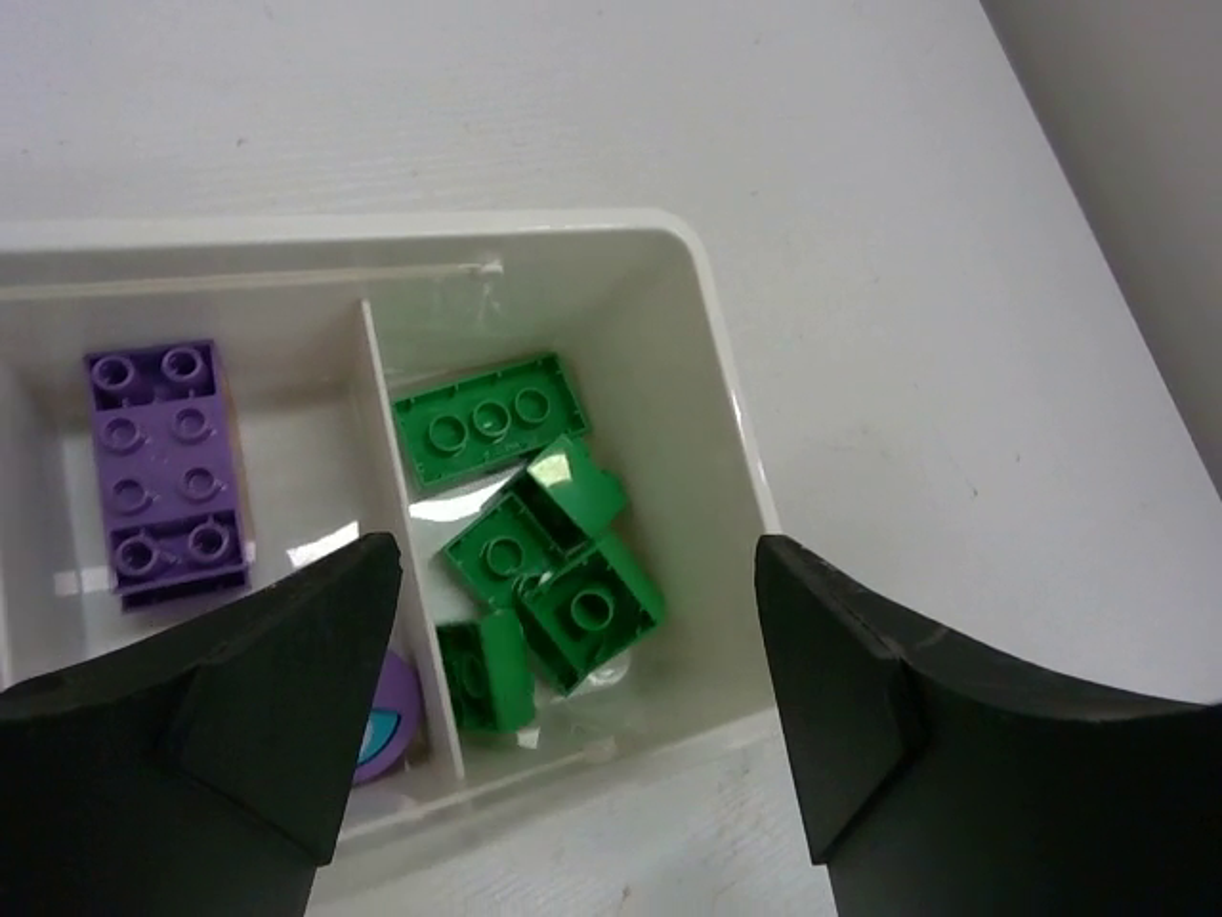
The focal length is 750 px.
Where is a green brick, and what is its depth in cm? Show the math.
Pixel: (464, 428)
Edge pixels: (473, 375), (505, 465)
Apparent size = sqrt((505 - 473)**2 + (465 - 375)**2) = 96 px
Physical size ~ 3.4 cm
Depth = focal length * physical size / apparent size = 750 * 3.4 / 96 = 26.6 cm
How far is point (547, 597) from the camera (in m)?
0.23
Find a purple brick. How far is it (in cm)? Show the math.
Pixel: (167, 476)
Edge pixels: (150, 348), (182, 595)
Apparent size = sqrt((182 - 150)**2 + (595 - 348)**2) = 249 px
Physical size ~ 6.5 cm
Depth = focal length * physical size / apparent size = 750 * 6.5 / 249 = 19.6 cm
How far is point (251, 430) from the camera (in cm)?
24.2
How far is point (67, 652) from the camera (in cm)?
18.9
